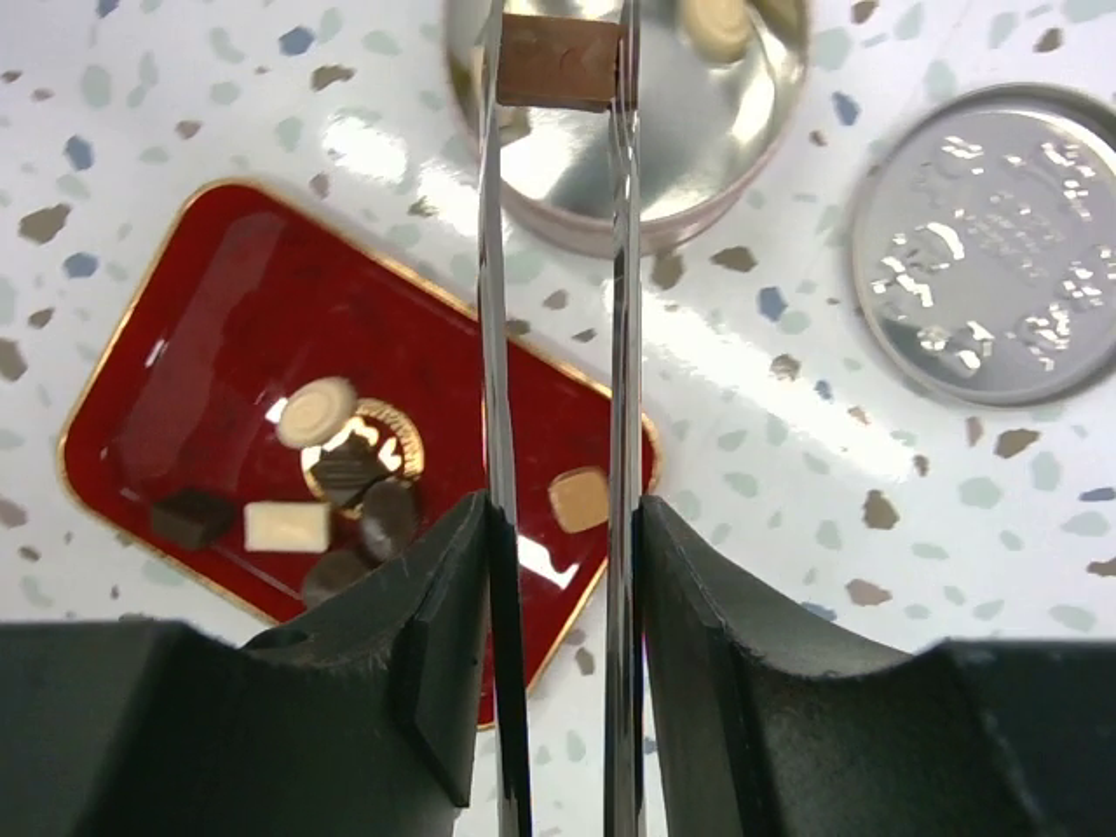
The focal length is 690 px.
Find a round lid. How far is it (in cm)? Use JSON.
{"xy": [1003, 218], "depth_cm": 30.2}
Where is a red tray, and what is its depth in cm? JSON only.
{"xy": [176, 351], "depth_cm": 31.7}
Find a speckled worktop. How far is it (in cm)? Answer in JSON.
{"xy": [979, 525], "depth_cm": 31.3}
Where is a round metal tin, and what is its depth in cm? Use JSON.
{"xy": [733, 140], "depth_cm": 30.5}
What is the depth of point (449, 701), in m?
0.094
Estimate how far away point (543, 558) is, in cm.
31.8
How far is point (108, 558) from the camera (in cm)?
32.7
